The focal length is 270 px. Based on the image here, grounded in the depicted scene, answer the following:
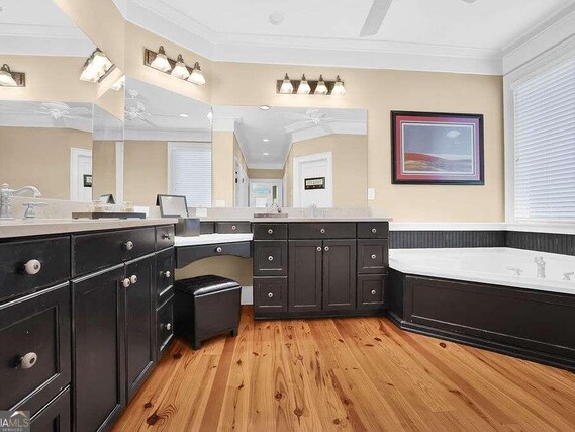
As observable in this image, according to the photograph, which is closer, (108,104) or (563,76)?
(108,104)

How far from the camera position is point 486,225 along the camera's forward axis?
2.95 m

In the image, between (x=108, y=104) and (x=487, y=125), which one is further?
(x=487, y=125)

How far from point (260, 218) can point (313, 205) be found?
631 mm

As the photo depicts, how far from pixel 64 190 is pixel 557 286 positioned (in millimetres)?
3030

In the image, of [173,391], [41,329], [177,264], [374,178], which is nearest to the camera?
[41,329]

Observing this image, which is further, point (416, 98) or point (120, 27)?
point (416, 98)

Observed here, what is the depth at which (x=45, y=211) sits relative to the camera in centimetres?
142

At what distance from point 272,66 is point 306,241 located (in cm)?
189

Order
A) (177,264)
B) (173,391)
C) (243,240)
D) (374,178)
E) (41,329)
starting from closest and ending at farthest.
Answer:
(41,329), (173,391), (177,264), (243,240), (374,178)

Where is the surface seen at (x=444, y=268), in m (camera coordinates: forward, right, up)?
(2.12, 1.24, -0.42)

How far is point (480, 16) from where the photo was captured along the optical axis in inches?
97.2

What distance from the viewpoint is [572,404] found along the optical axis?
4.51 feet

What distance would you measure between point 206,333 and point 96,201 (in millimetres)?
1210

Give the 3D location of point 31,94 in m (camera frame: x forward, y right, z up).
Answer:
(1.34, -1.26, 0.60)

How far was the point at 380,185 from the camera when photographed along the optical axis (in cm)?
294

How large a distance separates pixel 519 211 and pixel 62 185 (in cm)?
399

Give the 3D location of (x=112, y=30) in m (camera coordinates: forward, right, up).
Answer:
(2.11, -1.36, 1.44)

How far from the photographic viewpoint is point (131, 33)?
233 centimetres

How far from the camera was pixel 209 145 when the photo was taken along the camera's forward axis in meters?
2.76

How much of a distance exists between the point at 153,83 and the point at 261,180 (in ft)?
4.36

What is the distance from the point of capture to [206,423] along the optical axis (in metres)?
1.27

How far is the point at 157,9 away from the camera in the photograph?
240cm
